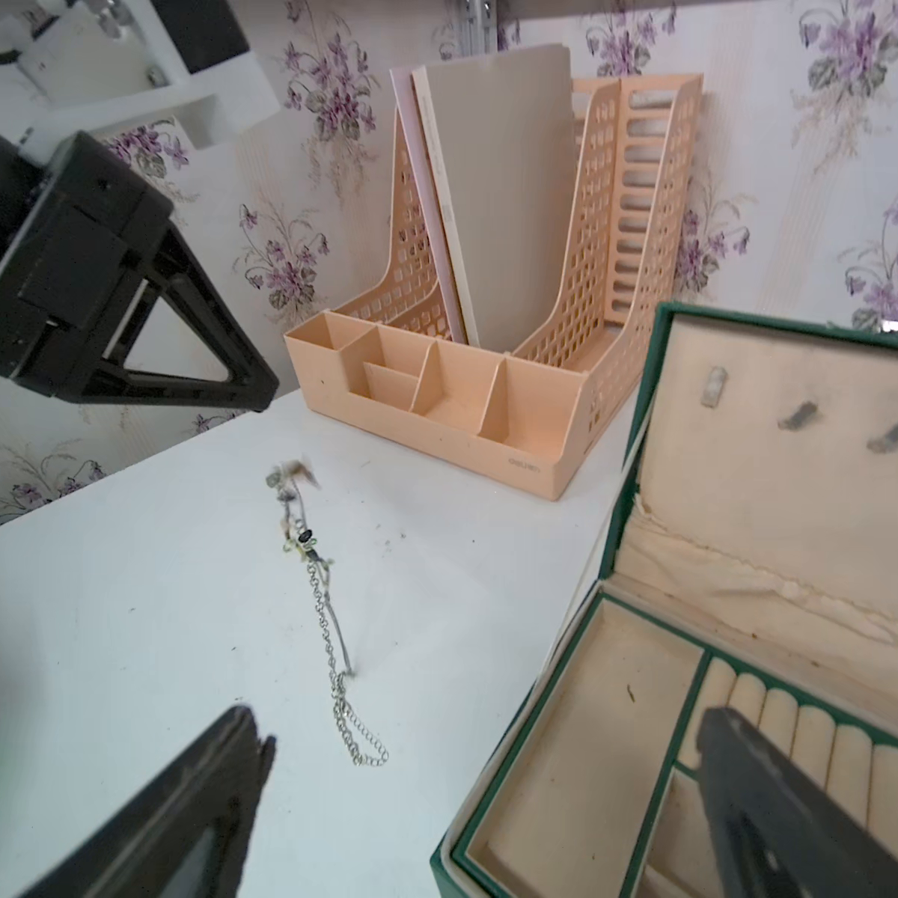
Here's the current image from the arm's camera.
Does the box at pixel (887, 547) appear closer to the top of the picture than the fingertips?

yes

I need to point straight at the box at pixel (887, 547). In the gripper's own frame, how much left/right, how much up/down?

209 millimetres right, then 68 millimetres down

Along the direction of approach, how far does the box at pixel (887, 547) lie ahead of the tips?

~145 millimetres

